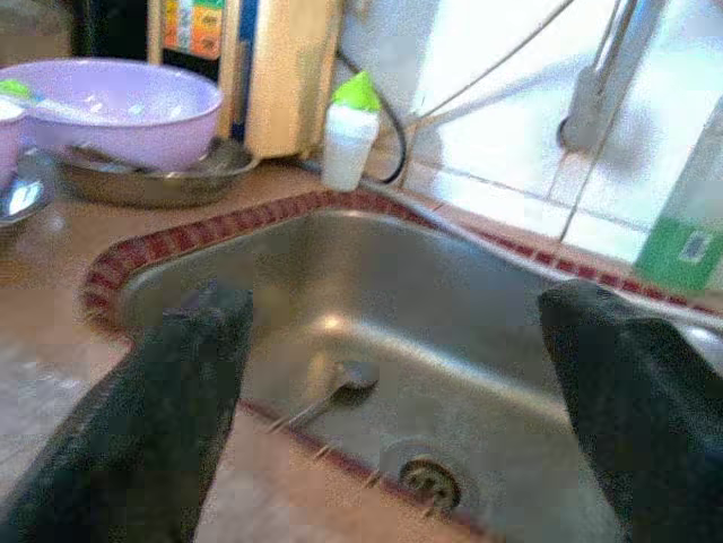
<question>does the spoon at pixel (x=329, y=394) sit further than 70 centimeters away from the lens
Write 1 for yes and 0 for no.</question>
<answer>0</answer>
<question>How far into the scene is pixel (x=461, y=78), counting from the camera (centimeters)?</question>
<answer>49.2 centimeters.</answer>
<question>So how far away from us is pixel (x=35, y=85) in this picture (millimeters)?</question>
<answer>325 millimeters.</answer>
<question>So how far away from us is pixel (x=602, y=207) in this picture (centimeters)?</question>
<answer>47.4 centimeters.</answer>
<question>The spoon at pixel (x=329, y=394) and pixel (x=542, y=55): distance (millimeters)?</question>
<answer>396 millimeters.</answer>
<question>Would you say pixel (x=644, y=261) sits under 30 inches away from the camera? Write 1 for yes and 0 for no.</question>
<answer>1</answer>
